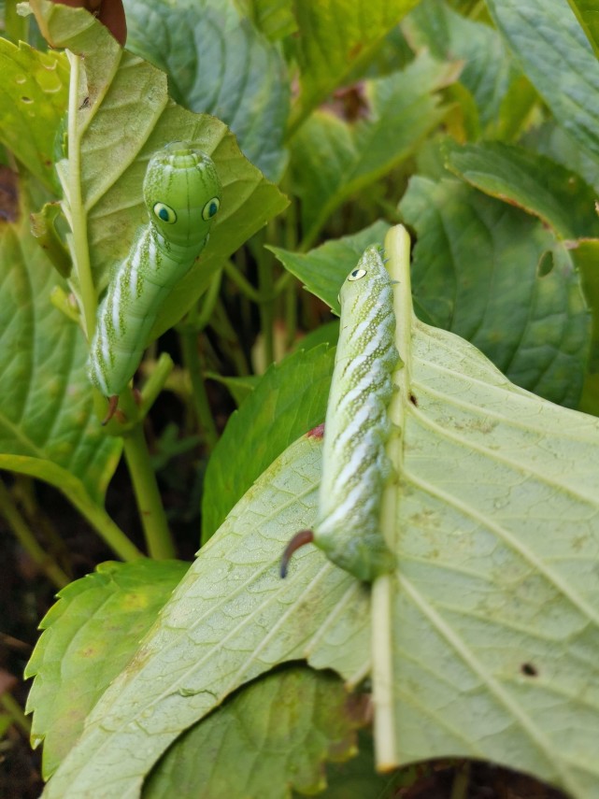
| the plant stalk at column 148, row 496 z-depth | 11.7in |
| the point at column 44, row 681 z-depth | 9.5in |
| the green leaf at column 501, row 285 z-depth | 11.1in |
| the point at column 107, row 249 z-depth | 10.4in |
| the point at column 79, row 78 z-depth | 9.7in |
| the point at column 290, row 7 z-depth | 12.6in |
